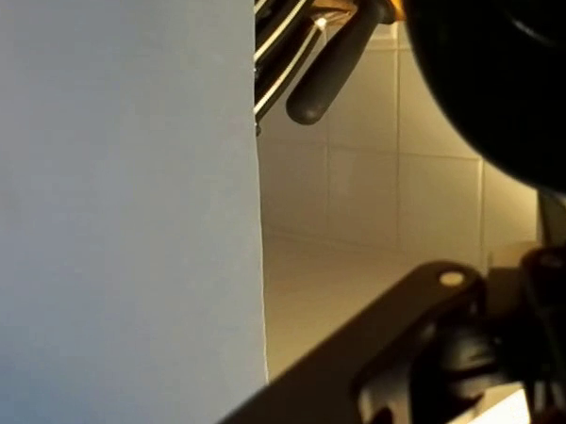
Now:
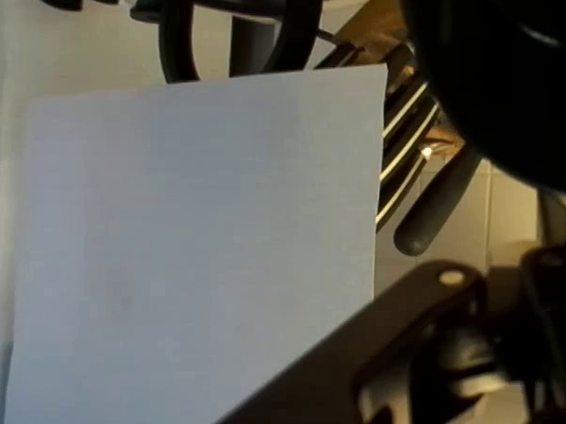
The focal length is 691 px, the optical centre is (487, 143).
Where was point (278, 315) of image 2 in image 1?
[166, 189]
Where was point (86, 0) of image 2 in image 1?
out of view
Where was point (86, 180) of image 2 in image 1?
out of view
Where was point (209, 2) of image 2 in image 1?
out of view
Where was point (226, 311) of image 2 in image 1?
[114, 191]
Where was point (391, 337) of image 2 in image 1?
on the gripper
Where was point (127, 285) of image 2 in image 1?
[10, 176]
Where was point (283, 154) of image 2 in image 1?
[153, 21]
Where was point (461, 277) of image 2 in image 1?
on the gripper
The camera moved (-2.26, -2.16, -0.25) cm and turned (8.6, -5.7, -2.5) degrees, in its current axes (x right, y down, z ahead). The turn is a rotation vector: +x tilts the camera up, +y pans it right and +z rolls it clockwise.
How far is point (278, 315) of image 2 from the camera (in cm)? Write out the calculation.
In image 1: (166, 189)
Lens distortion: small
Corrected for the turn = (166, 189) rotated by (-8.6, 5.7, 2.5) degrees = (237, 279)
Disparity in x = 237 − 278 = -41 px
Pixels from centre = 237 − 487 = -250 px
Depth = (focal length × move right − pixels from centre × move ahead) ÷ disparity = (691 × (-2.26) − (-250) × (-0.25)) ÷ (-41) = (-1561.66 − 62.5) ÷ (-41) = -1624.16 ÷ (-41) = 39.6 cm
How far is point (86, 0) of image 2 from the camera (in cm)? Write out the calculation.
In image 1: out of view, so can't triangulate
Depth ≈ 79.9 cm
